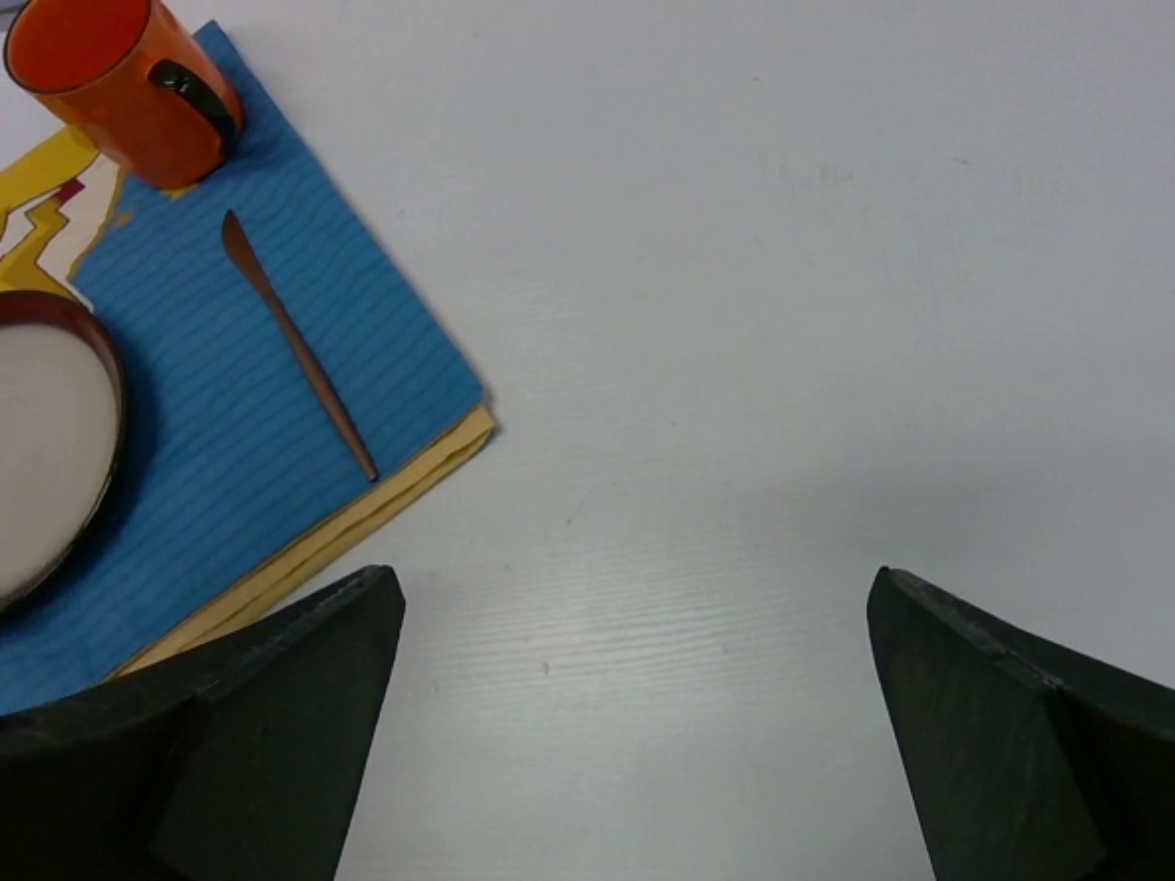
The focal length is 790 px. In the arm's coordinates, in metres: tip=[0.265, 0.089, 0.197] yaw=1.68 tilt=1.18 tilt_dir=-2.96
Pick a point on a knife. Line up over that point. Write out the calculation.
Knife: pixel (301, 349)
Going straight down, the gripper lands at: (717, 664)
Gap right in the picture ≈ -0.215 m
Gap up in the picture ≈ 0.167 m
Picture right, in the arm's axes = (cos(yaw), sin(yaw)) = (cos(1.68), sin(1.68)) = (-0.109, 0.994)
Picture up, in the arm's axes = (-sin(yaw), cos(yaw)) = (-0.994, -0.109)
Move = gap right * picture right + gap up * picture up = -0.215 * (-0.109, 0.994) + 0.167 * (-0.994, -0.109) = (-0.143, -0.232) m
New position = tip + move = (0.265, 0.089) + (-0.143, -0.232) = (0.122, -0.143) m
Length of the move = sqrt((-0.143)^2 + (-0.232)^2) = 0.273 m
Lined up to begin with (within 0.02 m)? 0.273 >= 0.02, so no
